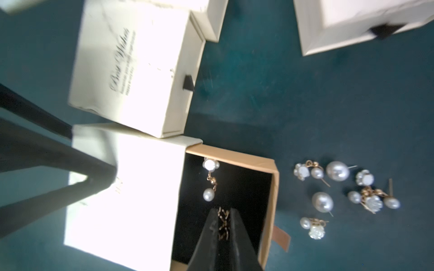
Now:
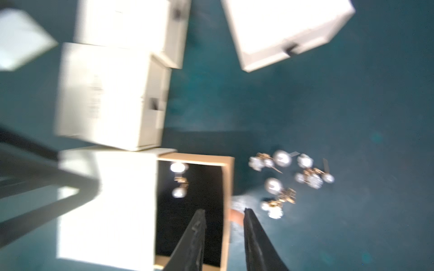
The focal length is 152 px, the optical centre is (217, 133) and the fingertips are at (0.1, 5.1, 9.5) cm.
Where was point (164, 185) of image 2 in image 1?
[189, 183]
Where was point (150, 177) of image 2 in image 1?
[176, 172]
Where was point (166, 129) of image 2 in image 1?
[192, 115]
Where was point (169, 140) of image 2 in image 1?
[194, 128]
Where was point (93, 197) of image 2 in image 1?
[107, 186]
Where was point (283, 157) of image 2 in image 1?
[340, 171]
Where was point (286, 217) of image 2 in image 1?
[329, 240]
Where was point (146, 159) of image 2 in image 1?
[173, 150]
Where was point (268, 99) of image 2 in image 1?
[328, 94]
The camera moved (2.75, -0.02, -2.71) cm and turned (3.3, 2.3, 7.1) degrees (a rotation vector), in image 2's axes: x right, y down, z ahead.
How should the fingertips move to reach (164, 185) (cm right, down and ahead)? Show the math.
Match in image 1: (189, 183)
Lens distortion: small
Without the rotation = (189, 183) rotated by (-3.3, -2.3, -7.1) degrees = (189, 197)
Disparity in x = 189 - 164 = 25 px
Pixels from centre = 189 - 217 = -28 px
Depth = (focal length * move right - pixels from centre * move ahead) / disparity = (152 * 2.75 - (-28) * (-2.71)) / 25 = (418 - 75.88) / 25 = 342.12 / 25 = 13.7 cm
Right of the camera ≈ -4.8 cm
Down from the camera ≈ 4.3 cm
Offset = (right, down, depth) - fingertips = (-4.8, 4.3, 13.7) - (0.1, 5.1, 9.5) = (-4.9, -0.8, 4.2) cm
If I closed now, would that point be between the fingertips? no
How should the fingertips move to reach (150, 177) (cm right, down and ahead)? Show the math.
Match in image 1: (176, 172)
Lens distortion: small
Without the rotation = (176, 172) rotated by (-3.3, -2.3, -7.1) degrees = (174, 187)
Disparity in x = 174 - 150 = 24 px
Pixels from centre = 174 - 217 = -43 px
Depth = (focal length * move right - pixels from centre * move ahead) / disparity = (152 * 2.75 - (-43) * (-2.71)) / 24 = (418 - 116.53) / 24 = 301.47 / 24 = 12.6 cm
Right of the camera ≈ -5.6 cm
Down from the camera ≈ 3.4 cm
Offset = (right, down, depth) - fingertips = (-5.6, 3.4, 12.6) - (0.1, 5.1, 9.5) = (-5.7, -1.7, 3.1) cm
If I closed now, would that point be between the fingertips? no
